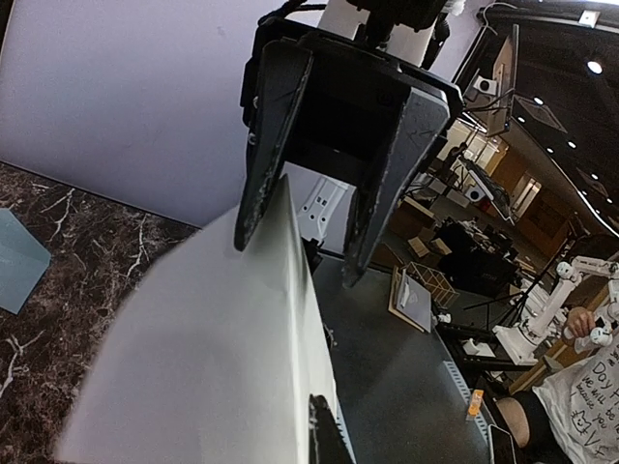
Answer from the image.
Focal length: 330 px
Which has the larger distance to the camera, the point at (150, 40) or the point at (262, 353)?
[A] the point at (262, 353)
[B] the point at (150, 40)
[B] the point at (150, 40)
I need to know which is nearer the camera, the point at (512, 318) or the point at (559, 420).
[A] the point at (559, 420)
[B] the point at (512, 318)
[A] the point at (559, 420)
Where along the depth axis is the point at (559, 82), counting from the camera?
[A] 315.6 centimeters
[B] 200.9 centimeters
[A] 315.6 centimeters
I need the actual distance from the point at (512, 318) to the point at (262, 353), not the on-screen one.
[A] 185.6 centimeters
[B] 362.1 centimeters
[B] 362.1 centimeters
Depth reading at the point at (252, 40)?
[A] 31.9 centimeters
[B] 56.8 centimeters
[B] 56.8 centimeters
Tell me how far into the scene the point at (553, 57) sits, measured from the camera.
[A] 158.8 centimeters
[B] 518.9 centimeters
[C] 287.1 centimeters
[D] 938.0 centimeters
[C] 287.1 centimeters
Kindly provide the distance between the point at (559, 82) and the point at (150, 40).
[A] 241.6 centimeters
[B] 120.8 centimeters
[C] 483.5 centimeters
[C] 483.5 centimeters
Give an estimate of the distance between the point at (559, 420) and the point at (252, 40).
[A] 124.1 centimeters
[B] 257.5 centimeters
[A] 124.1 centimeters
